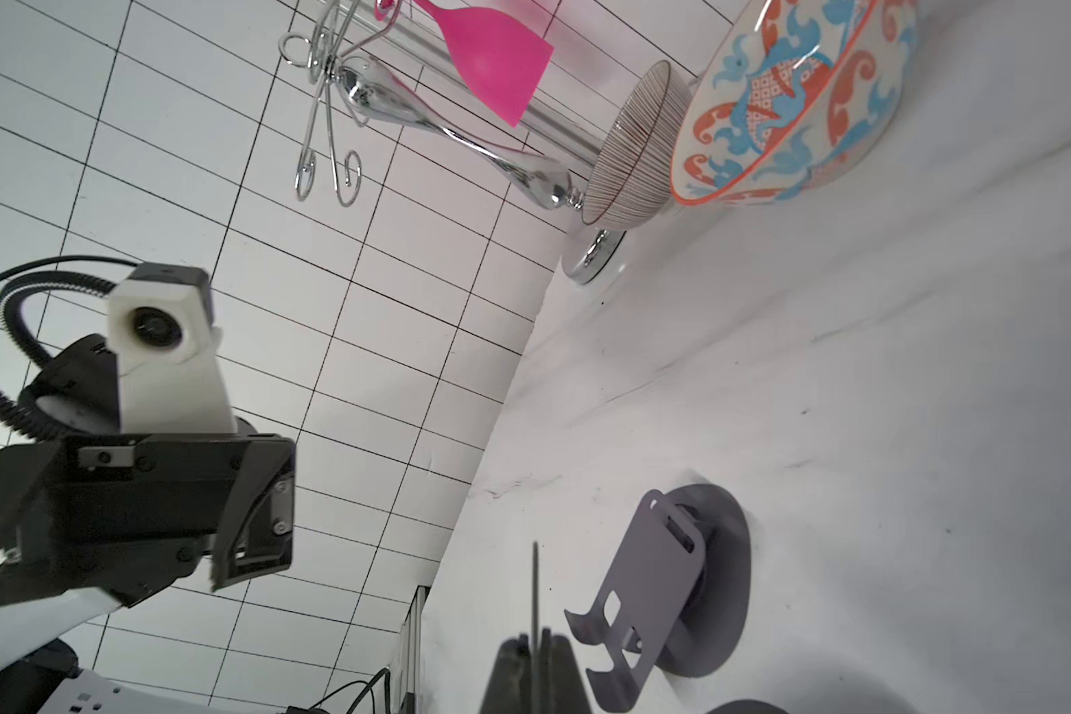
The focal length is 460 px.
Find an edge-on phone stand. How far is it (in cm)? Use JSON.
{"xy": [679, 573], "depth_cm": 20.4}
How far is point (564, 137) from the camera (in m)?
0.687
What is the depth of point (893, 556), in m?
0.145
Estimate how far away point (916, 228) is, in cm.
17.3
